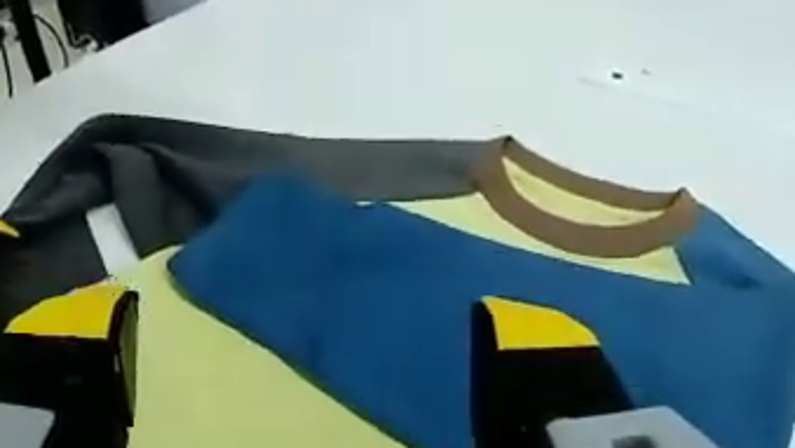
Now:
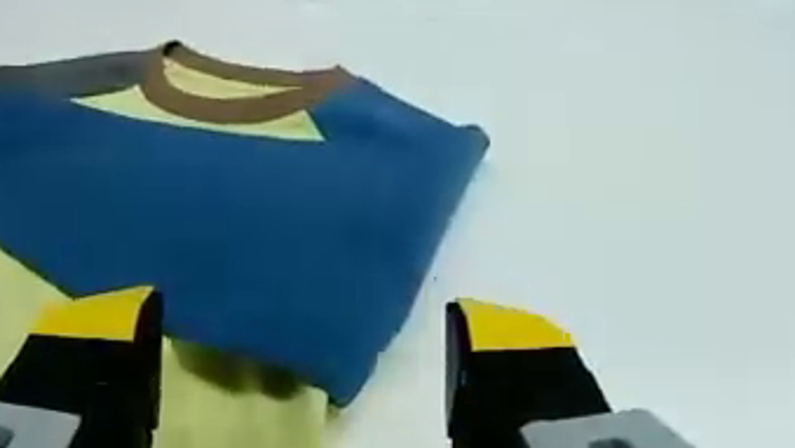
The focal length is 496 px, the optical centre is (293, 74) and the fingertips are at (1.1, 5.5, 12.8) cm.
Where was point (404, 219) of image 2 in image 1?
[771, 386]
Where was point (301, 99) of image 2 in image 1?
[664, 231]
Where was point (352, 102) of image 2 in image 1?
[708, 237]
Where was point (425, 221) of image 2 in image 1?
[787, 389]
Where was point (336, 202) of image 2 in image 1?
[716, 364]
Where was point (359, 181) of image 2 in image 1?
[729, 338]
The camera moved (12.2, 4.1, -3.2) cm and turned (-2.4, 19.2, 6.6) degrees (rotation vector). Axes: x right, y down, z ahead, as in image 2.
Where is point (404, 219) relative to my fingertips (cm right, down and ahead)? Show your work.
In image 1: (771, 386)
Lens distortion: too large to triangulate
Estimated depth ~ 19.7 cm
Right of the camera ~ 4.6 cm
Down from the camera ~ 6.0 cm
Offset = (right, down, depth) - fingertips = (4.6, 6.0, 19.7) - (1.1, 5.5, 12.8) = (3.5, 0.5, 6.9) cm
Would closing now pinch that exact spot? no
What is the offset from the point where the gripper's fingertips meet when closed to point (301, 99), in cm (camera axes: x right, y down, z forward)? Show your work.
In image 1: (664, 231)
Lens distortion: too large to triangulate
Estimated depth ~ 29.1 cm
Right of the camera = (x - centre x) * depth / focal length = (301 - 293) * 29.1 / 496 = 0.5 cm
Down from the camera = (y - centre y) * depth / focal length = (99 - 74) * 29.1 / 496 = 1.5 cm
Offset = (right, down, depth) - fingertips = (0.5, 1.5, 29.1) - (1.1, 5.5, 12.8) = (-0.6, -4.0, 16.3) cm
Would closing now pinch that exact spot? no
